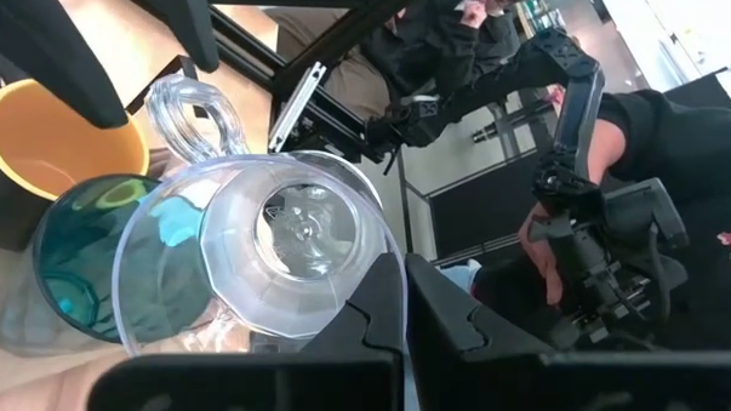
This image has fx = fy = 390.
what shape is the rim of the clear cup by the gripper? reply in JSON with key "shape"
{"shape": "round"}
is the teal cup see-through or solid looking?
The teal cup is see-through.
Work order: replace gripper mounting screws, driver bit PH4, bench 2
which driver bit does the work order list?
The work order lists a PH4 driver bit.
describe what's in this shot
A black gripper is at a clear plastic cup, with a teal cup and a yellow-lined one beside it, while black robot arms and people in dark clothes are in the background.
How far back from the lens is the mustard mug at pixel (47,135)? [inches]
around 10.8 inches
